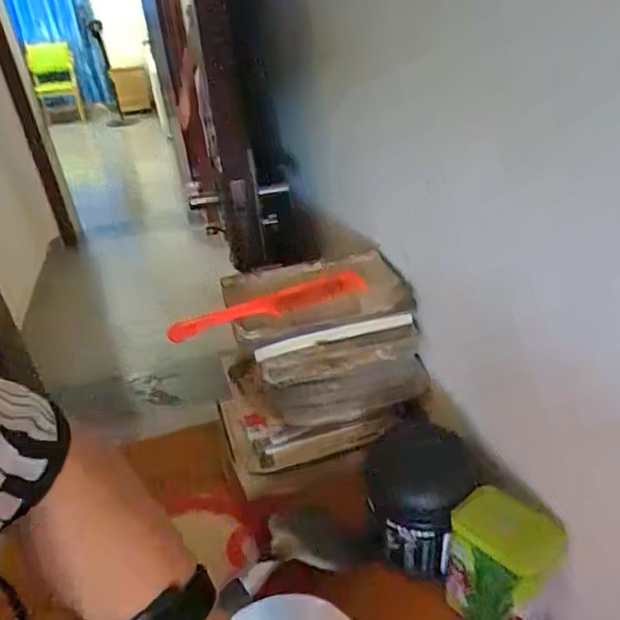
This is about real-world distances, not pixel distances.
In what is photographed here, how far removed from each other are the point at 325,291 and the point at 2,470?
39.5 cm

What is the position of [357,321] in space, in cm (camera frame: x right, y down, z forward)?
(5.2, 1.3, 58.8)

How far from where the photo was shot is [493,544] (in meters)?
0.426

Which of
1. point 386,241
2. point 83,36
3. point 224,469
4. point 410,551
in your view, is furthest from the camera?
point 224,469

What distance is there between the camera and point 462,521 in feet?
1.458

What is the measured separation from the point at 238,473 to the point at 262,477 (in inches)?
1.15

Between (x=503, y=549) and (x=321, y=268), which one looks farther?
(x=321, y=268)

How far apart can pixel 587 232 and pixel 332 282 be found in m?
0.267

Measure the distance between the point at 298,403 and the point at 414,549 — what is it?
198 mm

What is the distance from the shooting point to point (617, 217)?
511 millimetres

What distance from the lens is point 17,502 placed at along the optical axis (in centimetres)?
27.1

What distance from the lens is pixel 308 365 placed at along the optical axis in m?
0.593

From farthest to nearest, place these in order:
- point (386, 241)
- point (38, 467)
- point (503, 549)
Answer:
point (386, 241) → point (503, 549) → point (38, 467)

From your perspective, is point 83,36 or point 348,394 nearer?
point 83,36

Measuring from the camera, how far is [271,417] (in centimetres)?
61.4

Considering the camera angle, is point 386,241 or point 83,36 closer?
point 83,36

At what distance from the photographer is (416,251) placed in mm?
582

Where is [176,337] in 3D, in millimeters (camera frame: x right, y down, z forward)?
(-141, 29, 567)

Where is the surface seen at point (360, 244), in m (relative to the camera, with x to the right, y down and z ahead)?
(0.063, -0.081, 0.668)

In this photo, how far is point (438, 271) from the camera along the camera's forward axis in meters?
0.614

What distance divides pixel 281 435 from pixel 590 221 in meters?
0.398

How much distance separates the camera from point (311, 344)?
583 millimetres

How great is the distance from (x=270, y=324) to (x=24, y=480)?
32.0cm
